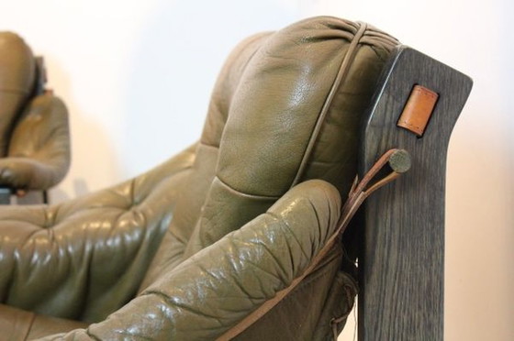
Report the depth value at the brown leather tag. Use a full sentence. The distance from the camera to the brown leather tag comes out to 108 centimeters.
What's the distance from my viewpoint to the tufted leather backrest seen at (276, 126)? Use a full sentence. The photo places the tufted leather backrest seen at (276, 126) at a depth of 113 centimeters.
Let me know the depth of pixel (251, 200). Use a full sentence. The depth at pixel (251, 200) is 117 centimeters.
How far from the camera would you say pixel (366, 192) is? Use a full sentence. The distance between the lens and pixel (366, 192) is 108 centimeters.
How far apart, point to point, are the tufted leather backrest seen at (276, 126) and the brown leather tag seen at (418, 110)? Use a full sentence. The brown leather tag seen at (418, 110) lies at a distance from the tufted leather backrest seen at (276, 126) of about 19 centimeters.
How far would I have to move to get from pixel (359, 201) to pixel (251, 200) in a straight line? Use a full sentence. The distance from pixel (359, 201) to pixel (251, 200) is 16 centimeters.
Quick one: depth of pixel (359, 201)? Use a full sentence. Looking through the camera, pixel (359, 201) is about 109 centimeters away.
Between pixel (366, 192) and pixel (269, 185), what's the distance? Use a full sentence. The Euclidean distance from pixel (366, 192) to pixel (269, 185) measures 14 centimeters.
